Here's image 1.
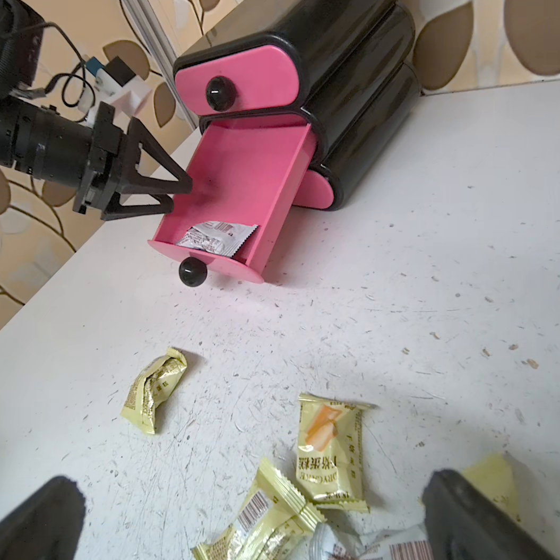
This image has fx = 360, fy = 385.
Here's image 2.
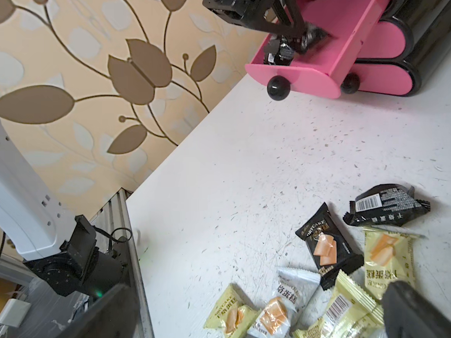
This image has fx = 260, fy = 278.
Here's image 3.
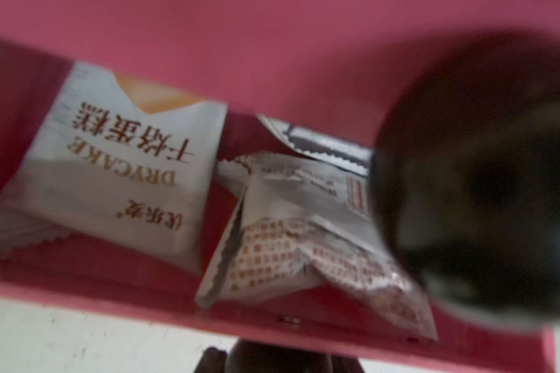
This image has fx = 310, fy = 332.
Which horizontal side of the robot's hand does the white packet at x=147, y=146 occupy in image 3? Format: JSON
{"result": "left"}
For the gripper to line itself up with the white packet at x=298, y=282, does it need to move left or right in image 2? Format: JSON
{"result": "right"}
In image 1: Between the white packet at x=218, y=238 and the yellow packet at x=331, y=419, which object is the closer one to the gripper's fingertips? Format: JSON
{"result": "yellow packet"}
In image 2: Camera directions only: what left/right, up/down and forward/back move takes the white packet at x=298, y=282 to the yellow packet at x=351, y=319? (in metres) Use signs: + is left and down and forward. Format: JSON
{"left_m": -0.037, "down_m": 0.003, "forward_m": -0.058}
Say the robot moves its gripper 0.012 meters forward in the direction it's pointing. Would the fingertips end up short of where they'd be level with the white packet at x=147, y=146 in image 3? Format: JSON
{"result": true}
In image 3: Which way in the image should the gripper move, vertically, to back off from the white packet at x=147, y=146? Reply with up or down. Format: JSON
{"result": "down"}
